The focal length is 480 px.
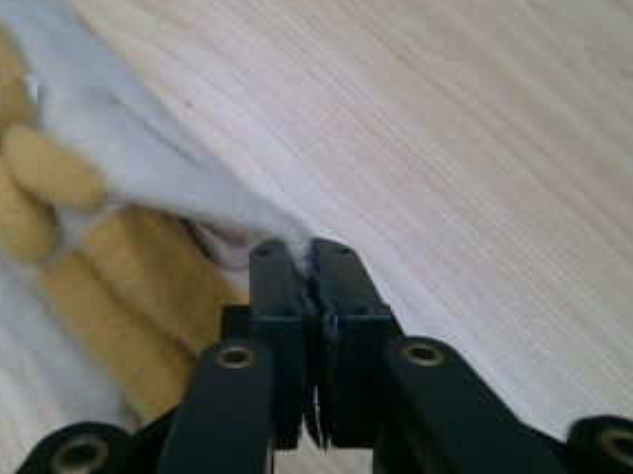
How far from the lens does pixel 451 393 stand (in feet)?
0.21

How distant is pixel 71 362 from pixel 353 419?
0.11 meters

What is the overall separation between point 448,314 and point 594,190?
93mm

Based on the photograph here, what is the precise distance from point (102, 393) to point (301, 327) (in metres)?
0.10

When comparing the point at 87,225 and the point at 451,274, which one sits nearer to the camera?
the point at 87,225

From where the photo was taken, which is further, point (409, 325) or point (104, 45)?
point (104, 45)

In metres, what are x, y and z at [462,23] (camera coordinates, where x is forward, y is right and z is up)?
(0.255, 0.073, 0.109)

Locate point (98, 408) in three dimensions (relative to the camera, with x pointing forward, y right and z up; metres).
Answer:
(0.147, -0.071, -0.056)

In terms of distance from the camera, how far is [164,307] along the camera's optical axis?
13.2 centimetres

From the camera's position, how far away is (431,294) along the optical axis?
19.4 centimetres

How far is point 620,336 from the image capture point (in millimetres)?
201

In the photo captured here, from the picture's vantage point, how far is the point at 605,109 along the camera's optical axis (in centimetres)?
24.6

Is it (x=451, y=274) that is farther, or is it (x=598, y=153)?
(x=598, y=153)

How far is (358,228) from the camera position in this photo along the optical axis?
0.656 ft

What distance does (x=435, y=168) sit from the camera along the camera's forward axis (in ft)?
0.71

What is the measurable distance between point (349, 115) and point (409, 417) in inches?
6.95

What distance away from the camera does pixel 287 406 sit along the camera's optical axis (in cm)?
7.5
